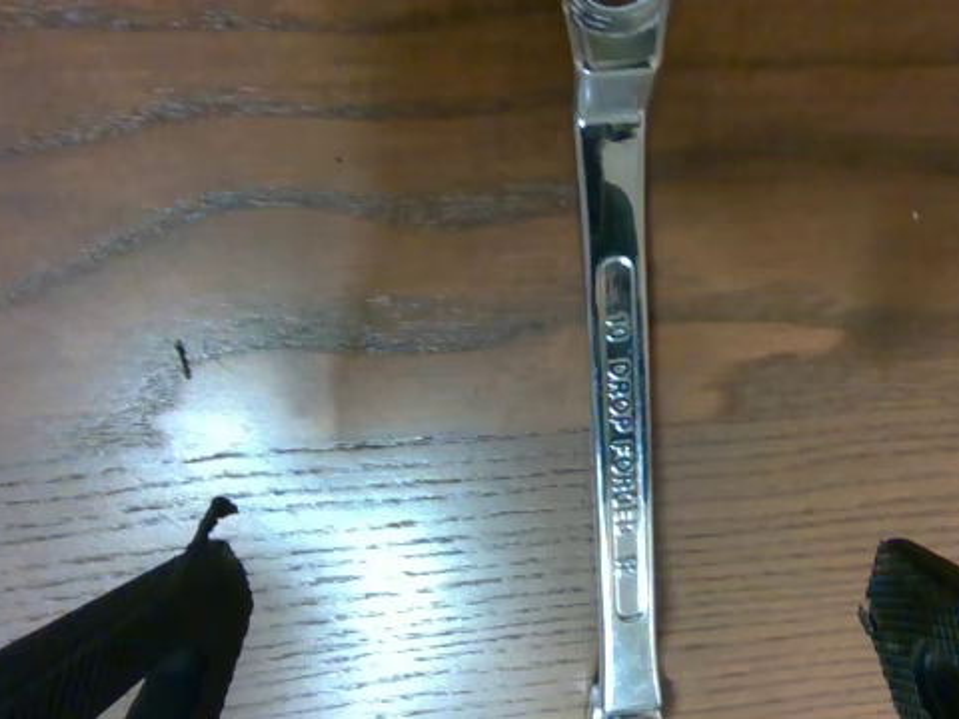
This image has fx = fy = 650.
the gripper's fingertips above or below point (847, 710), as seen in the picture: above
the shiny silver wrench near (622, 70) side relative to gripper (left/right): right
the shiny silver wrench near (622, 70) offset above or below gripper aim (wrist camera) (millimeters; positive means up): +70
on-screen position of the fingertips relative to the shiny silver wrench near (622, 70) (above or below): below
